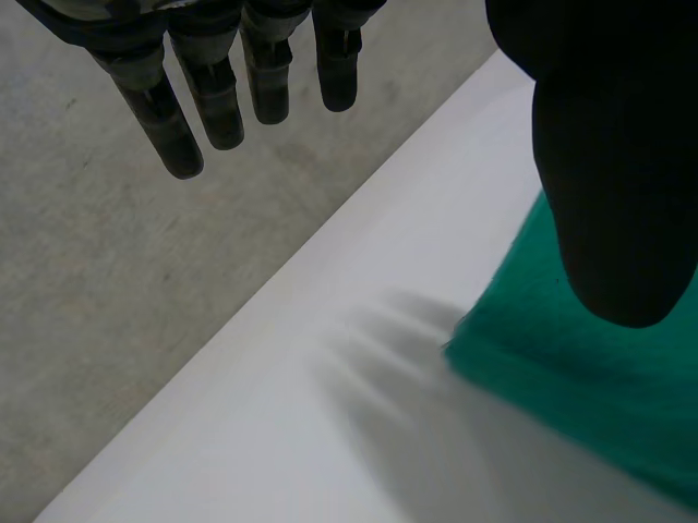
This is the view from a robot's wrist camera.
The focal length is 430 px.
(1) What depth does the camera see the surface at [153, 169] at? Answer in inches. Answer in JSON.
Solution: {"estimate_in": 21.1}
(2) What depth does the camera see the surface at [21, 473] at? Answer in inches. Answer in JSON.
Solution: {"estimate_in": 20.3}
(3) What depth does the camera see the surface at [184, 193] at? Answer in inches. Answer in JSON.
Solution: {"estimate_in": 21.8}
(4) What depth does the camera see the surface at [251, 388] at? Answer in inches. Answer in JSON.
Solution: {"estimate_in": 14.3}
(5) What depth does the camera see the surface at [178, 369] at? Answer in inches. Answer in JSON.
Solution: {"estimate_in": 22.6}
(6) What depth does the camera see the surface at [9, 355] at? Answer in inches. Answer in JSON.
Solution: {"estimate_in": 19.6}
